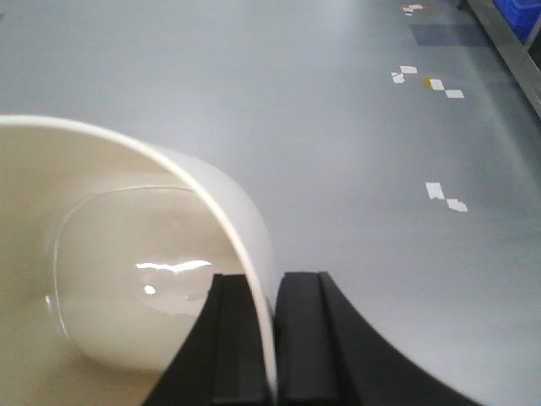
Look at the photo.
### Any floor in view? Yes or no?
Yes

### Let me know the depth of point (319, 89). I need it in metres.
1.7

